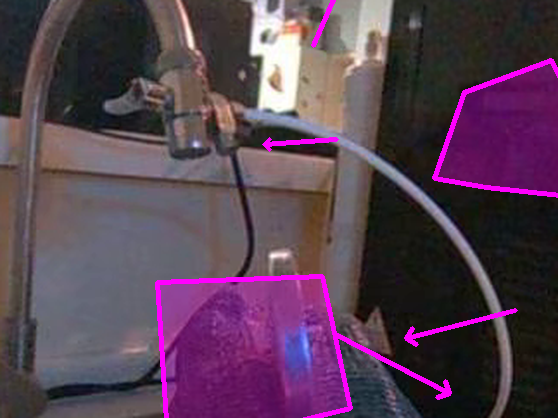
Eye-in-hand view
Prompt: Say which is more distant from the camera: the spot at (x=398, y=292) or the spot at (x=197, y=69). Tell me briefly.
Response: The spot at (x=398, y=292) is the farther one.

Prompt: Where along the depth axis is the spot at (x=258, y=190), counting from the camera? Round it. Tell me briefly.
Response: Depth: 69 centimeters.

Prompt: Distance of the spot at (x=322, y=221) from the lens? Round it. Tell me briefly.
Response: 77 centimeters, roughly.

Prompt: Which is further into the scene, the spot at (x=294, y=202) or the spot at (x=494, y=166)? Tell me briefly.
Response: the spot at (x=294, y=202)

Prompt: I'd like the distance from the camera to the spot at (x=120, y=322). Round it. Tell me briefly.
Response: Approximately 61 centimeters.

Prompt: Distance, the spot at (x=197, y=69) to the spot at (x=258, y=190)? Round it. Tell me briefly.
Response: It comes to 34 centimeters.

